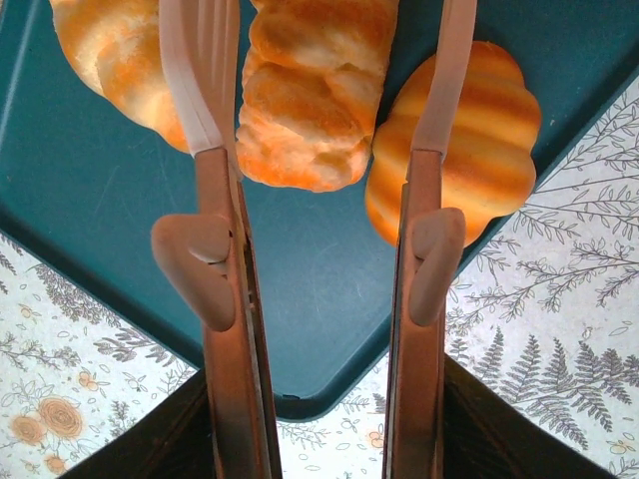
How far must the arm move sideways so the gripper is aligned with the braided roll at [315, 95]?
left: 0.5 centimeters
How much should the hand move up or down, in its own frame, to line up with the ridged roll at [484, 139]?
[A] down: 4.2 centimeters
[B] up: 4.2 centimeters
[B]
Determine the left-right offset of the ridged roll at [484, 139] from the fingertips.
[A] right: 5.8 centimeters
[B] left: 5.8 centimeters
[A]
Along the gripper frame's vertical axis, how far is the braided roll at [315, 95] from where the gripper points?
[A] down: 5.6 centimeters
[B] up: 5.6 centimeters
[B]
